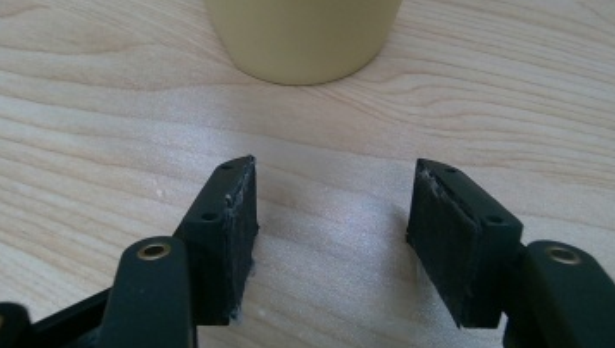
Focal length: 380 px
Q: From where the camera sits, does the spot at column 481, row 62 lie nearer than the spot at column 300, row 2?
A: No
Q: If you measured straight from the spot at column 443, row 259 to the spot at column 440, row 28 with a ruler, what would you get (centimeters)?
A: 10.8
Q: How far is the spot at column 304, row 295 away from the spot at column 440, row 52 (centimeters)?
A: 10.5
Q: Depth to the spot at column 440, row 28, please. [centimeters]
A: 15.1
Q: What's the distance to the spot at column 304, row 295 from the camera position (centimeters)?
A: 10.0
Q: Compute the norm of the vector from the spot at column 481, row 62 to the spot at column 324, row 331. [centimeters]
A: 11.3
